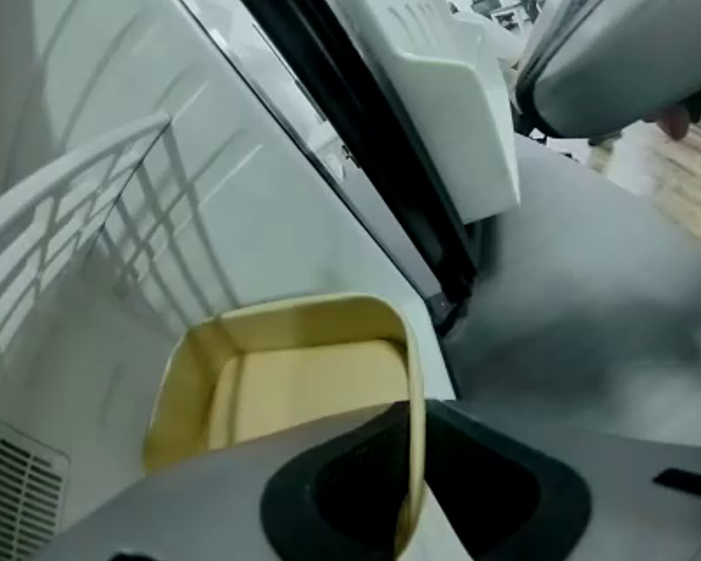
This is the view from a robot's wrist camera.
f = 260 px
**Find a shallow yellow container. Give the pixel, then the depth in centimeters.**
(283, 390), 16.4 centimeters

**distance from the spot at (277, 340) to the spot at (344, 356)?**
About 4.6 centimeters

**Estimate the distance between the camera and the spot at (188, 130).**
About 12.2 centimeters

